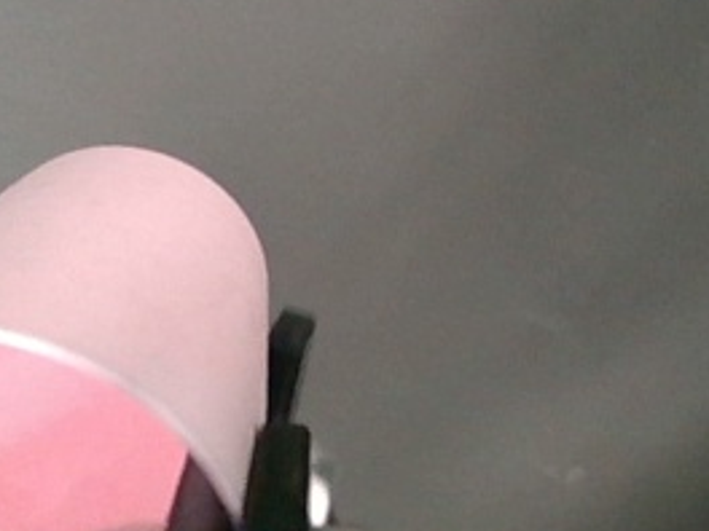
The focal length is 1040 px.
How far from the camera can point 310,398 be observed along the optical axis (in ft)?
2.35

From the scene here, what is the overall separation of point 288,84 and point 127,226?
1.403 feet

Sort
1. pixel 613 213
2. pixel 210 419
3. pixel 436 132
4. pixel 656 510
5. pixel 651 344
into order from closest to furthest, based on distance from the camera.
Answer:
pixel 210 419 < pixel 436 132 < pixel 613 213 < pixel 651 344 < pixel 656 510

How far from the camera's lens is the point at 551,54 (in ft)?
1.91

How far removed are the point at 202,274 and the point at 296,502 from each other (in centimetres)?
4.0

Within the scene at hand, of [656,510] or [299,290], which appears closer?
[299,290]

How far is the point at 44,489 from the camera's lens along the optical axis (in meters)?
0.19

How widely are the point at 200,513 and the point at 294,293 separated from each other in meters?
0.52

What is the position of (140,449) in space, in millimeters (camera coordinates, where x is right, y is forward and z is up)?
(-40, 200, -34)

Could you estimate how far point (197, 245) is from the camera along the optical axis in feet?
0.56

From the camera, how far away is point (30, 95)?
0.57 meters

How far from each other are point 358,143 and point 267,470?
46.5 cm

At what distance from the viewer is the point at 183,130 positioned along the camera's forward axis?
23.16 inches

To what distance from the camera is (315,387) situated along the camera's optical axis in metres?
0.71

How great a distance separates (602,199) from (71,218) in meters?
0.52

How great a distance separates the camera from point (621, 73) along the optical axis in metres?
0.59

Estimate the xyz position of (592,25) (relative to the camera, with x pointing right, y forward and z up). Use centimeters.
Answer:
(13.1, 57.2, 13.4)

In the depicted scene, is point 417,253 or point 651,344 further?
point 651,344

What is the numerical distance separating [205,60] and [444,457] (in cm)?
34.6

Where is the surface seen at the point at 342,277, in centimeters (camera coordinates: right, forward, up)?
(-0.8, 65.9, -0.6)

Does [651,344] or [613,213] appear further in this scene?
[651,344]

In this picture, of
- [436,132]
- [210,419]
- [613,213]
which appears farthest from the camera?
[613,213]

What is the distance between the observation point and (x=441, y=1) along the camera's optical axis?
556 millimetres
